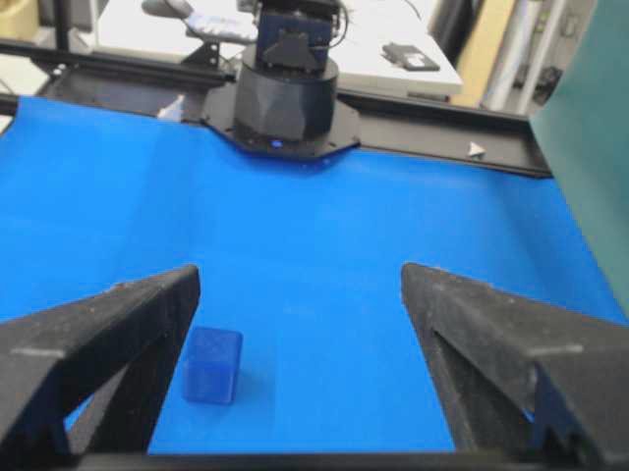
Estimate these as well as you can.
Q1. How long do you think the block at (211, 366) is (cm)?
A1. 5.6

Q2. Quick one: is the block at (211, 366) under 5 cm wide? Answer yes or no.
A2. Yes

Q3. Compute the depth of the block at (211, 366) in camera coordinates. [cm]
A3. 43.9

